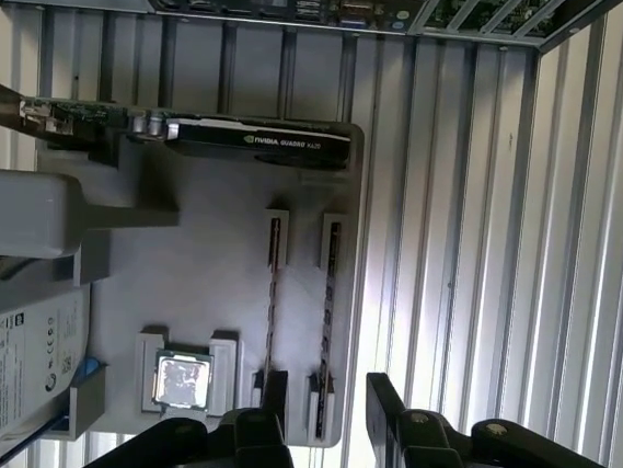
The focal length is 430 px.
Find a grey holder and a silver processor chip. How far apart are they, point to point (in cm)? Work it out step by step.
Grey holder: pixel (33, 214), depth ≈ 14.2 cm
Silver processor chip: pixel (182, 380), depth ≈ 27.6 cm
Gap across the image ≈ 9.6 cm
Depth gap = 27.6 − 14.2 = 13.4 cm
Distance = √(gap across the image² + depth gap²) = √(9.6² + 13.4²) = 16.5 cm
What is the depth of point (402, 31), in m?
0.260
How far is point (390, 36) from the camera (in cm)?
27.6
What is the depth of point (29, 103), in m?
0.199
